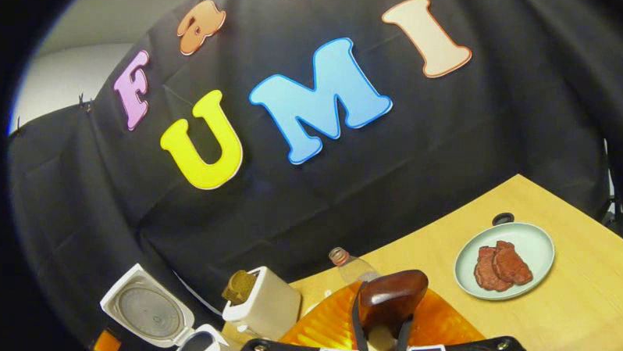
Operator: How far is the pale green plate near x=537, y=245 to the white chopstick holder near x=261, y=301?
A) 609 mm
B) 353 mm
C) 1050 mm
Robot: A)
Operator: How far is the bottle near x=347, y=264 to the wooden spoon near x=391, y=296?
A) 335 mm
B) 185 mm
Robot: A)
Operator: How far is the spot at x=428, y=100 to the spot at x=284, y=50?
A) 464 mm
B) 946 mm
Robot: A)
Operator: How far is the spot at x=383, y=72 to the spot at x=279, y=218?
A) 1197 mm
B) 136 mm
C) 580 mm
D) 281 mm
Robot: C)
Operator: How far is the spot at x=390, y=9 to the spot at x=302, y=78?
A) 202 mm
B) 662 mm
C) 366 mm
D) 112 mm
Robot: C)
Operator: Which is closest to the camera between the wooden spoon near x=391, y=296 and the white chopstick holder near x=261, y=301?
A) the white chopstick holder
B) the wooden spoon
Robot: B)
